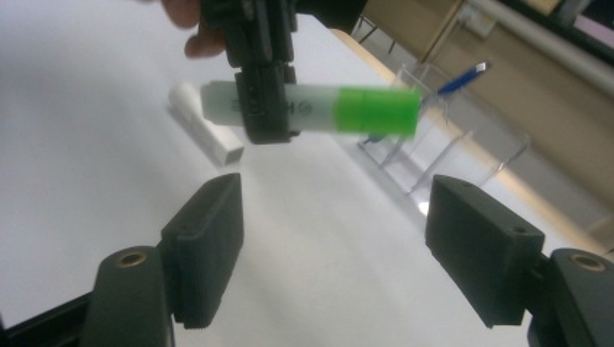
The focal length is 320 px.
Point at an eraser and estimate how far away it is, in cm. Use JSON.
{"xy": [222, 142], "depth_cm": 26.3}
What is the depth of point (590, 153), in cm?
128.2
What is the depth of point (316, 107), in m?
0.167
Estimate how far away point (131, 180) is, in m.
0.231
